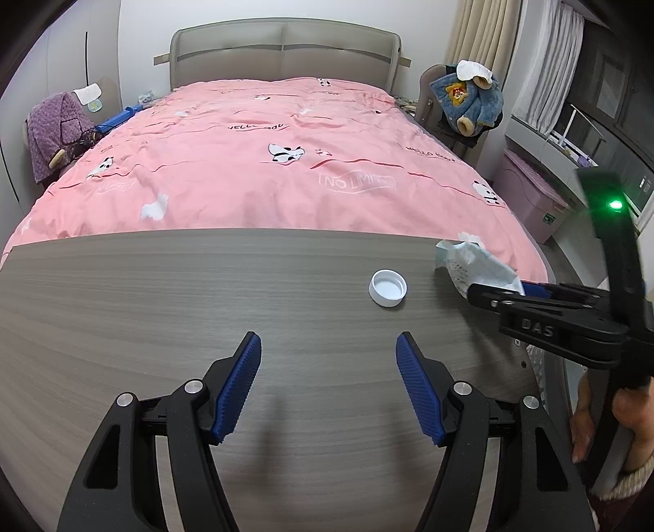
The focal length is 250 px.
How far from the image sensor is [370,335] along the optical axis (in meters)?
0.182

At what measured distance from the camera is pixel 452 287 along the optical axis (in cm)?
22.2

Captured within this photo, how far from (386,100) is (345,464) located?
1.751 meters

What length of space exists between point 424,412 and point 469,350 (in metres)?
0.136

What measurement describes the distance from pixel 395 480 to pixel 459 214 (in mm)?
459

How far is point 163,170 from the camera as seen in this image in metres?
0.410

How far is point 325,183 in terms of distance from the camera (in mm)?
423

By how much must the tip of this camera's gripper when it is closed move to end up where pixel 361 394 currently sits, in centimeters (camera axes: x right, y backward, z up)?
(2.3, -2.3, -4.1)

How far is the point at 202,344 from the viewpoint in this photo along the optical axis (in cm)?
15.9

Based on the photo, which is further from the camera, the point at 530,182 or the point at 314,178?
the point at 530,182

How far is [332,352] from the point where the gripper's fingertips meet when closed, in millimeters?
43

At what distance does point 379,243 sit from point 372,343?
10.7 cm

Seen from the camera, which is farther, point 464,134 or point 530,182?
point 530,182

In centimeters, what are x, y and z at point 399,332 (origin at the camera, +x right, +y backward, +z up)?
(5.5, -18.7, -4.1)

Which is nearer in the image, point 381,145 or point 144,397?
point 144,397

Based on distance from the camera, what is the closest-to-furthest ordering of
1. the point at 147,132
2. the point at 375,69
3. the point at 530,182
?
1. the point at 147,132
2. the point at 530,182
3. the point at 375,69

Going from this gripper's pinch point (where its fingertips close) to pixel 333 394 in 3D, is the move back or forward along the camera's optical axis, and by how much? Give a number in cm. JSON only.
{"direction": "forward", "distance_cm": 2.2}

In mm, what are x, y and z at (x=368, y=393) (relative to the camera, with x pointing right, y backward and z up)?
(27, -154, -76)

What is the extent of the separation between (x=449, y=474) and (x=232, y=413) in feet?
0.231

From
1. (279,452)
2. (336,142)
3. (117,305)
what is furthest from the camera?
(336,142)

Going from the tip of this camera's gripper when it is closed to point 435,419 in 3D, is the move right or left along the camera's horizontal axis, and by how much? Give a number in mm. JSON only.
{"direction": "right", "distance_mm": 34}

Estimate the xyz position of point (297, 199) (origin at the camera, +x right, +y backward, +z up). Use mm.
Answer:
(-50, -390, 128)

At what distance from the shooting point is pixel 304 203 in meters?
0.385

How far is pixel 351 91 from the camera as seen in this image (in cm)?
124.9

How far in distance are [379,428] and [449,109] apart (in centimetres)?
151.6

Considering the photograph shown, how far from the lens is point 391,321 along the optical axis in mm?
192

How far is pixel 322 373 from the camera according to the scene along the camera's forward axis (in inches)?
6.30
